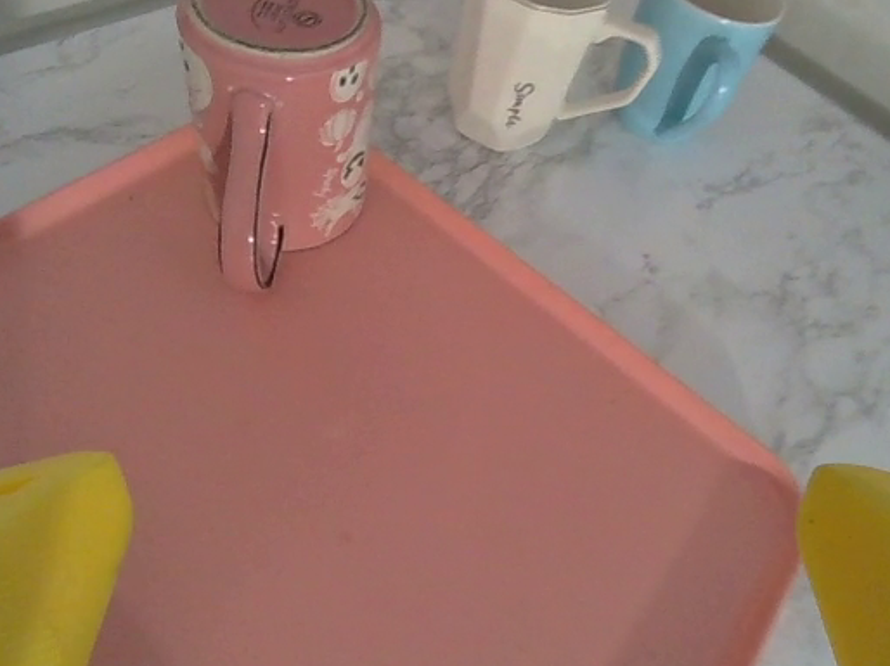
> To get the pink mug @ (277, 28) out of the picture by the longest sideways route, do I slide it left or right?
right
> Which object has less sideways clearance from the picture's right border, the pink mug @ (277, 28) or the light blue mug @ (696, 71)?
the light blue mug
> In a right-to-left scan of the image, is the light blue mug @ (696, 71) met after or before the midpoint?
before
